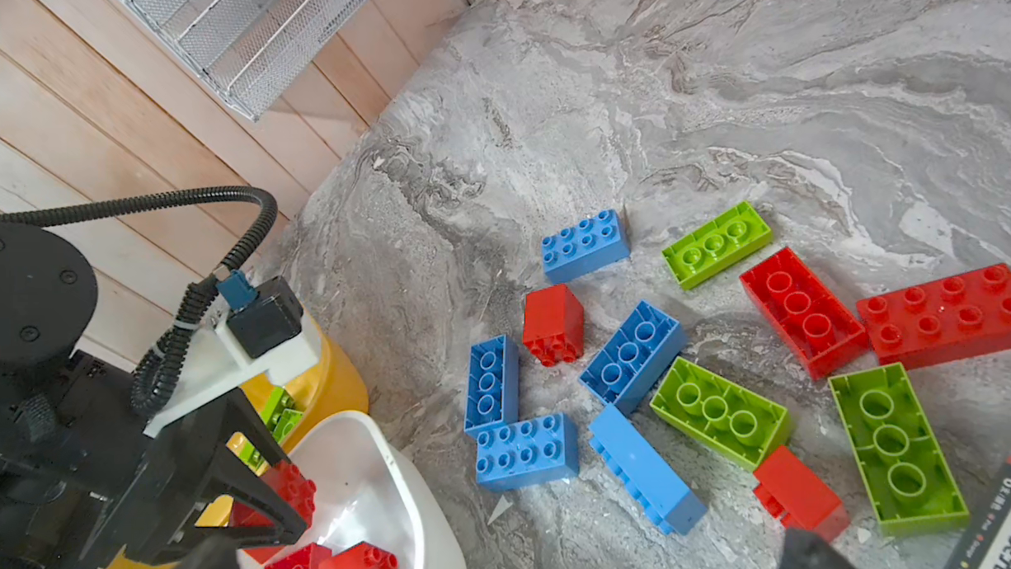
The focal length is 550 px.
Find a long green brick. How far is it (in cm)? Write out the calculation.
Location: (736, 233)
Endpoints: (671, 271), (762, 219)
Span in pixels = sqrt((762 - 671)^2 + (271 - 219)^2) = 105 px
Physical span ≈ 6.5 cm
Distance = focal length * physical span / span in pixels = 550 * 6.5 / 105 = 34.0 cm
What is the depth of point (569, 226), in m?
0.463
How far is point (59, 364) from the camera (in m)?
0.236
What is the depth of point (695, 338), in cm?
34.6
